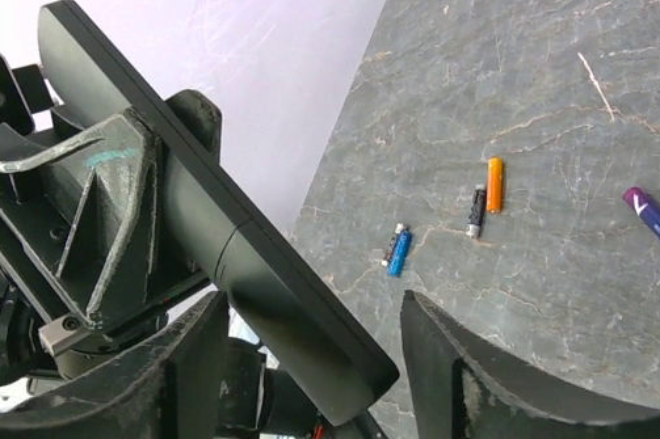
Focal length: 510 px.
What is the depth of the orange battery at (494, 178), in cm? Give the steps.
Real span ≈ 4.4 cm
Endpoints: (493, 213), (496, 158)
Span in the image = √((496 - 493)² + (213 - 158)²) = 55 px
Distance from the camera = focal length · real span / span in the image = 510 · 4.4 / 55 = 40.8 cm
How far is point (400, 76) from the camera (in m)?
0.570
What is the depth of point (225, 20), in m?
0.645
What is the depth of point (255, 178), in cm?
73.3
